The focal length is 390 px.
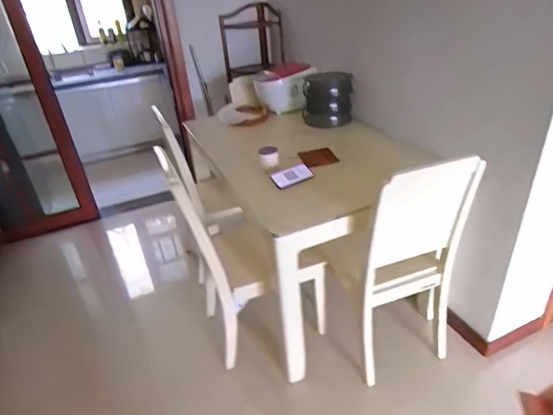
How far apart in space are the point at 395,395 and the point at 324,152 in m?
1.059

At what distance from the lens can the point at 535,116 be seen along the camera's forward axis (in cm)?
114.9

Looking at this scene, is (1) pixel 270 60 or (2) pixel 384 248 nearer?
(2) pixel 384 248

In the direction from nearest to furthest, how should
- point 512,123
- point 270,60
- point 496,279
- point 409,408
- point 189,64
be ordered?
point 512,123 < point 496,279 < point 409,408 < point 189,64 < point 270,60

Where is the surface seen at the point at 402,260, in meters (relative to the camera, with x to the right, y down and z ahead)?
(0.439, 0.185, 1.376)

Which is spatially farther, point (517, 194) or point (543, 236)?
point (543, 236)

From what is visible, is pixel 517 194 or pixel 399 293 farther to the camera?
pixel 399 293

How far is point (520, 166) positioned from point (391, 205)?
439 millimetres

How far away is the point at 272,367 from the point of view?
68.45 inches

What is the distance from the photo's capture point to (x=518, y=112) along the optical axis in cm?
119.2

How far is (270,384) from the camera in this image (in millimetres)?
1756

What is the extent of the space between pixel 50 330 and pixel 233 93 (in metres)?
1.543

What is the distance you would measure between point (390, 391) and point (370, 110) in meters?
1.262

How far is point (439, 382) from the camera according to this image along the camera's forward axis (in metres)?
1.588

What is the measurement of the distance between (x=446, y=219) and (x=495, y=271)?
32.5 centimetres

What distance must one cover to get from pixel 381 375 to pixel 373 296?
0.509 metres

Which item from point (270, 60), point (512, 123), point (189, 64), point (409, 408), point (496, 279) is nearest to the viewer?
point (512, 123)

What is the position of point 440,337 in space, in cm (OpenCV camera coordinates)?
(65.4, 52.1, 157.7)

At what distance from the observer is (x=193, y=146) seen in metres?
2.241

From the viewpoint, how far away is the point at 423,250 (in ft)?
4.522

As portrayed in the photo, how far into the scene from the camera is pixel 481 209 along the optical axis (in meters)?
1.327

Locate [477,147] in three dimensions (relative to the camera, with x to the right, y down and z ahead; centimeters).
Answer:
(64.9, -19.4, 127.1)

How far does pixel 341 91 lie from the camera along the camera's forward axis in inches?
74.36
